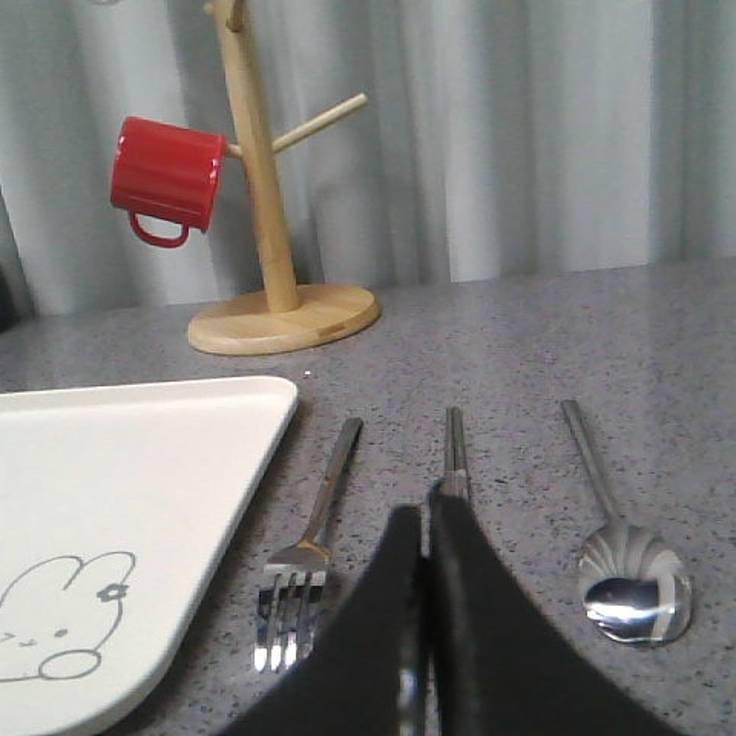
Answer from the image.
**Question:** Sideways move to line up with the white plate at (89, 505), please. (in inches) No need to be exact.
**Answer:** For the white plate at (89, 505): 6 inches left.

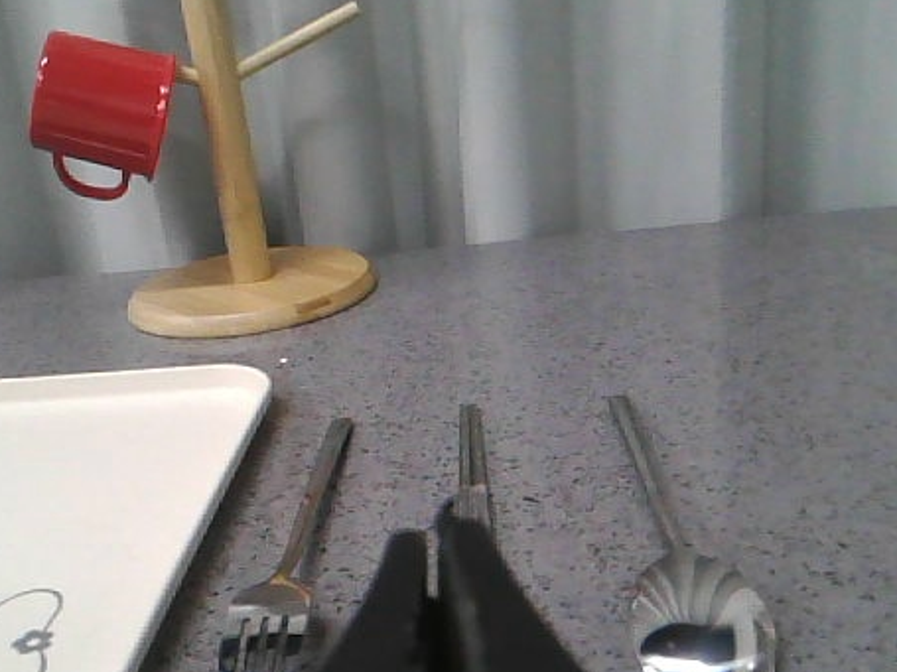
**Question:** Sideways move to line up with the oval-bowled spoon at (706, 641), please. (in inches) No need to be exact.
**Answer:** For the oval-bowled spoon at (706, 641): 3 inches right.

